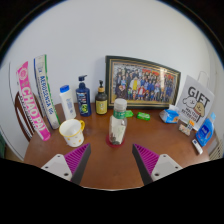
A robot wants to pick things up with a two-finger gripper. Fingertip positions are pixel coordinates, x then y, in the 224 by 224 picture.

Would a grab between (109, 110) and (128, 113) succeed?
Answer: Yes

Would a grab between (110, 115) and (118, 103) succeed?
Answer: Yes

